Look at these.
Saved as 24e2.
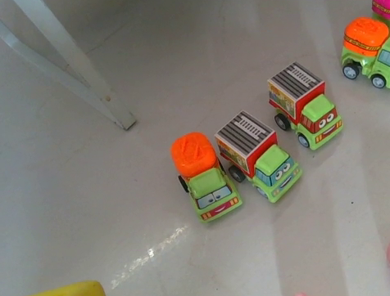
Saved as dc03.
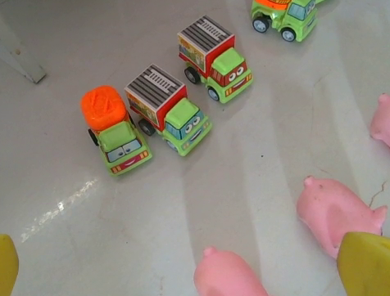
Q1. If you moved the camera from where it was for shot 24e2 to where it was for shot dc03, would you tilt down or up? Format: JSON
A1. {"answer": "down"}

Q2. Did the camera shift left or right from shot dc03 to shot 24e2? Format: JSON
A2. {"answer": "left"}

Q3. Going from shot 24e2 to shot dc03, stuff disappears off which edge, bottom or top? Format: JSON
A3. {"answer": "top"}

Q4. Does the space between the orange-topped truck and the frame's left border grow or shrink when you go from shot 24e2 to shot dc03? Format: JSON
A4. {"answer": "shrink"}

